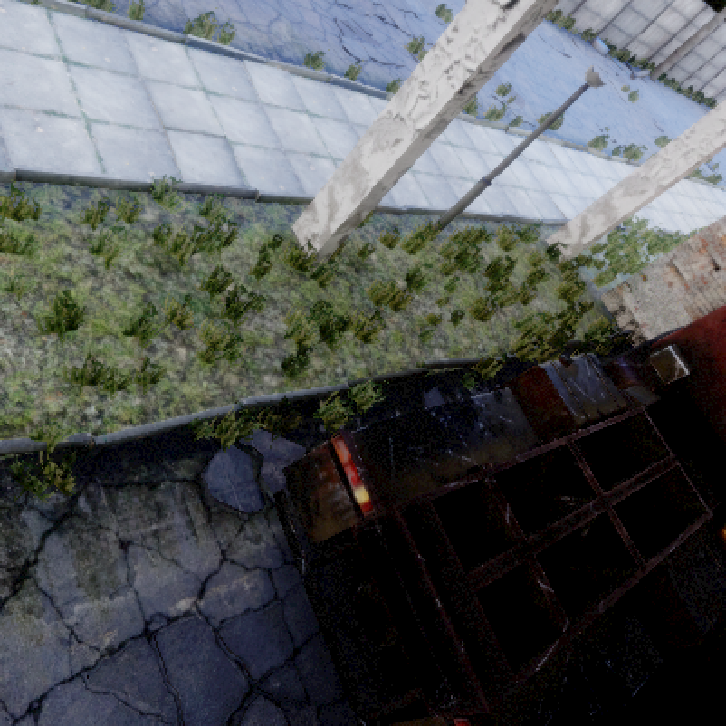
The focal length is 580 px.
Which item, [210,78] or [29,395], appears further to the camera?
[210,78]

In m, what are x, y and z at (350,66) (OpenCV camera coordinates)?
(-0.29, -5.72, 10.98)

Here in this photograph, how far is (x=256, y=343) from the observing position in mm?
6457

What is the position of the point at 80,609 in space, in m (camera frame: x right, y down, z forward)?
(-2.10, 1.82, 4.16)

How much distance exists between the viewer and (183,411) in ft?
18.0

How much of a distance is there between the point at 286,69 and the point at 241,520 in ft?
26.2

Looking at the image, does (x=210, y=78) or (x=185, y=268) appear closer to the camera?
(x=185, y=268)

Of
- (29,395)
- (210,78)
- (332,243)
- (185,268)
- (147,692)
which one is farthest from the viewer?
(210,78)

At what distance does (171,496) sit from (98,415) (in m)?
0.96

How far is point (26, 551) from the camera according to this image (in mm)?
4115

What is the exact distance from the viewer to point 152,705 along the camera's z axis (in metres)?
4.17

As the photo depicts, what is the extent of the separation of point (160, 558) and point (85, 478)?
0.90 metres

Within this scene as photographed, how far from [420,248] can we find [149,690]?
23.6 feet

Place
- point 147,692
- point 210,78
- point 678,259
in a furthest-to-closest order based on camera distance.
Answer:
point 678,259 > point 210,78 > point 147,692

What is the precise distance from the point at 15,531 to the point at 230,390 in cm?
238

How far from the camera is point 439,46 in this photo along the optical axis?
5931mm

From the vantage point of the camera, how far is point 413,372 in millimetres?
7651

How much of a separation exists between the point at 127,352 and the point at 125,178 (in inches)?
87.4

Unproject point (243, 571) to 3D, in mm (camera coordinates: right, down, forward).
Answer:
(-1077, 1826, 5082)

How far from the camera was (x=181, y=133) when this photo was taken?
7361 millimetres

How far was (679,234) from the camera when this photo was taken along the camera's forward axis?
62.6ft

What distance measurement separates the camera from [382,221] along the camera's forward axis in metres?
9.33
